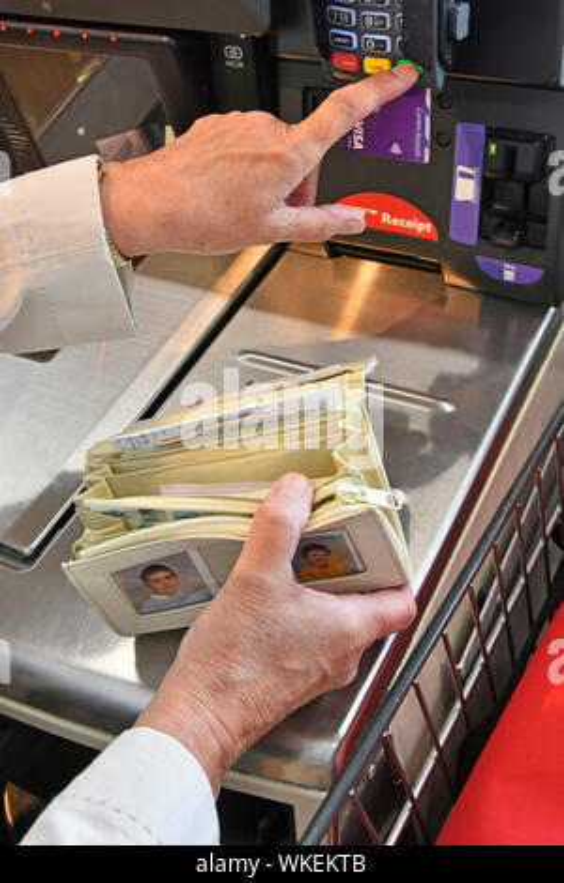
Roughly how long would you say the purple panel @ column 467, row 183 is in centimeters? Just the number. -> 8.0
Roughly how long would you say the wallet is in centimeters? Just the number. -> 17.8
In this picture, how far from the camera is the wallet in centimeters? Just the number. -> 75.7
